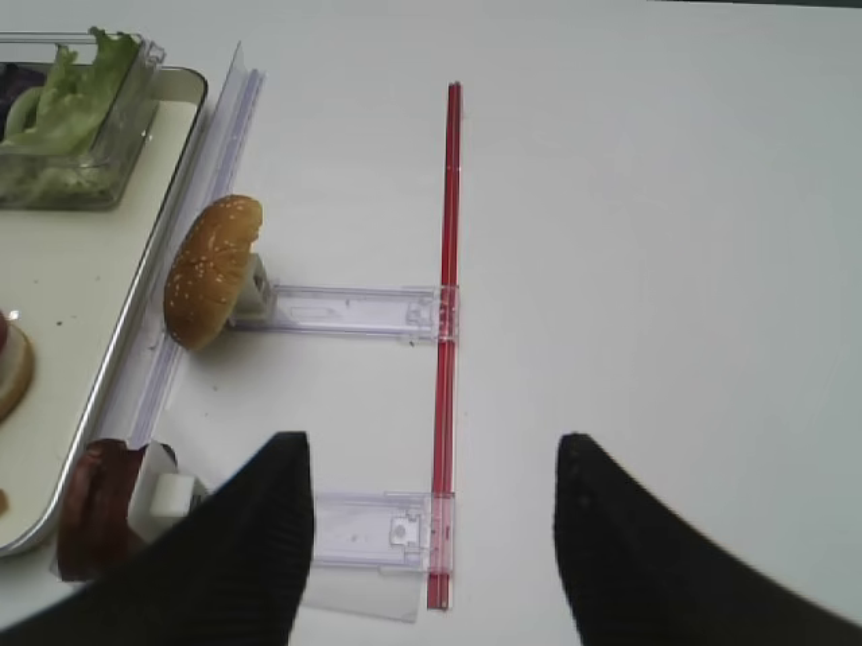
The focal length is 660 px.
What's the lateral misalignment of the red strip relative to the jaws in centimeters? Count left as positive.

-0.7

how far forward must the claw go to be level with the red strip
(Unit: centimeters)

21.1

